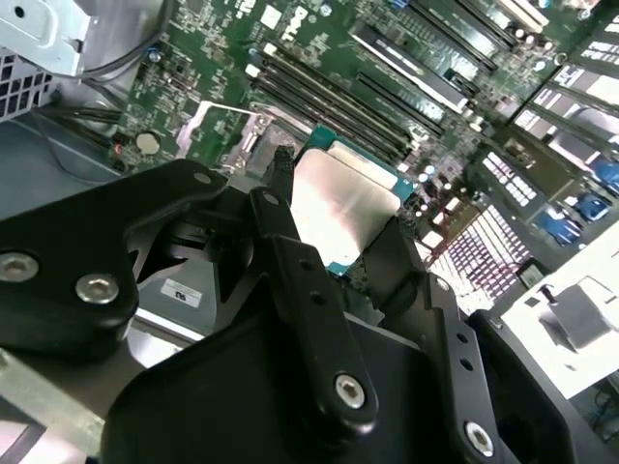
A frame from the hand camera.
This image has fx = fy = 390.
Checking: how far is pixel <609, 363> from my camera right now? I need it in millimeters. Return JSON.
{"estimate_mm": 510}
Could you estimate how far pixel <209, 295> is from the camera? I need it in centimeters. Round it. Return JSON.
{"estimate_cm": 31}
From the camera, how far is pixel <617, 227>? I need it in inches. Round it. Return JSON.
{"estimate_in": 8}
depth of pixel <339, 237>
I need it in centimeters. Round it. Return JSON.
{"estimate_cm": 15}
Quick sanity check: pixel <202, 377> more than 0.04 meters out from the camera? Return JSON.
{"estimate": true}
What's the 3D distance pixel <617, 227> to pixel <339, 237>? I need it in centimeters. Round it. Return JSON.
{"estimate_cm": 16}
